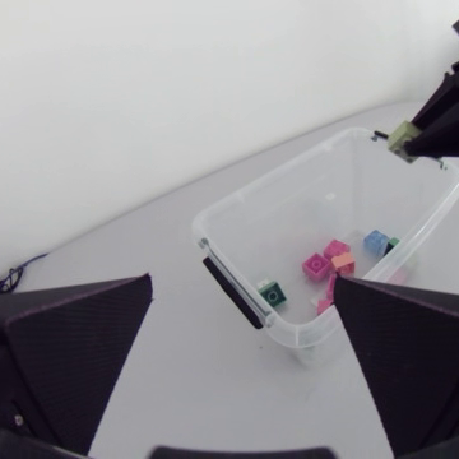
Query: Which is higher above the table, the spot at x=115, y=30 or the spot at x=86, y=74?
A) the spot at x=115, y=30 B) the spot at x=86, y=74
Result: A
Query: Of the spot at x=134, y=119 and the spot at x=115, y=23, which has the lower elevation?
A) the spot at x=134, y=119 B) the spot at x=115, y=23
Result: A
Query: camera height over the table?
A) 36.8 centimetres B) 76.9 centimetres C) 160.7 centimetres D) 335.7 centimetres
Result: A
